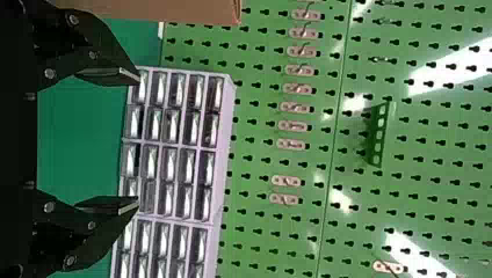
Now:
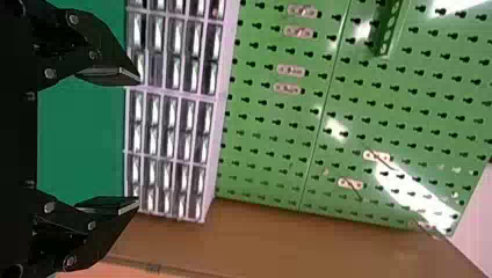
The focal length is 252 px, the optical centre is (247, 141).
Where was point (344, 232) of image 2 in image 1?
out of view
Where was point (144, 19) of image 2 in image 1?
[138, 148]
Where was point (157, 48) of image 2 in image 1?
[150, 175]
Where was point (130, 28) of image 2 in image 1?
[124, 158]
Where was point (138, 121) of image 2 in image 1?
[127, 249]
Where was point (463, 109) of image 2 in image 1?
[470, 213]
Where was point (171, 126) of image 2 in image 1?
[161, 256]
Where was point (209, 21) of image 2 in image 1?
[202, 148]
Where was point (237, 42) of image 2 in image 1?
[231, 156]
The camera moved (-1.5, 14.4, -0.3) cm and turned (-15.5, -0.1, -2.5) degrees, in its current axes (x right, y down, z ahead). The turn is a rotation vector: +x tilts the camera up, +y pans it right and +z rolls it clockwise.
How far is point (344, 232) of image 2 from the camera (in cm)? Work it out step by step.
Same point in image 1: out of view, so can't triangulate
Depth by eye ≈ 92.9 cm
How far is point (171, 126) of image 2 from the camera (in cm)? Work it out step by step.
Same point in image 1: (161, 256)
Lens distortion: small
With the camera's turn undone = (161, 256) rotated by (15.5, 0.1, 2.5) degrees = (165, 178)
Shift in y = 178 − 126 = 52 px
Pixels from centre = 178 − 141 = 37 px
Depth = (focal length × move down − pixels from centre × move ahead) / shift = (252 × 14.4 − 37 × (-0.3)) / 52 = (3628.8 − (-11.1)) / 52 = 3639.9 / 52 = 70.0 cm
